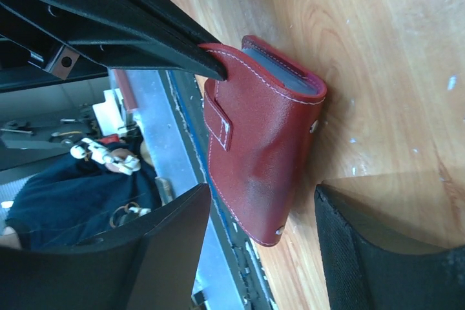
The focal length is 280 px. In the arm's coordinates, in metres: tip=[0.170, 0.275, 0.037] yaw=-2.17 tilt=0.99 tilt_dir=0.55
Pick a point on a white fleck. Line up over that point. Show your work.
White fleck: pixel (453, 77)
Spot straight below the gripper: (260, 189)
Error right in the image: about 0.067 m
Error up in the image: about 0.071 m
Image right, in the arm's axes = (cos(yaw), sin(yaw)) = (cos(-2.17), sin(-2.17)) = (-0.564, -0.826)
Image up, in the arm's axes = (-sin(yaw), cos(yaw)) = (0.826, -0.564)
Move = error right * image right + error up * image up = 0.067 * (-0.564, -0.826) + 0.071 * (0.826, -0.564) = (0.021, -0.095) m
Goal = tip + move = (0.170, 0.275) + (0.021, -0.095) = (0.191, 0.180) m
Length of the move = sqrt(0.021^2 + (-0.095)^2) = 0.097 m
Lined up before moving (within 0.02 m)? 0.097 >= 0.02, so no
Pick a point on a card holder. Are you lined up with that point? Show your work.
Card holder: pixel (263, 104)
Spot straight below the gripper: (260, 189)
Error right in the image: about 0.005 m
Error up in the image: about 0.049 m
Image right, in the arm's axes = (cos(yaw), sin(yaw)) = (cos(-2.17), sin(-2.17)) = (-0.564, -0.826)
Image up, in the arm's axes = (-sin(yaw), cos(yaw)) = (0.826, -0.564)
Move = error right * image right + error up * image up = 0.005 * (-0.564, -0.826) + 0.049 * (0.826, -0.564) = (0.038, -0.032) m
Goal = tip + move = (0.170, 0.275) + (0.038, -0.032) = (0.208, 0.243) m
Length of the move = sqrt(0.038^2 + (-0.032)^2) = 0.050 m
Lined up (within 0.02 m)? 0.050 >= 0.02, so no
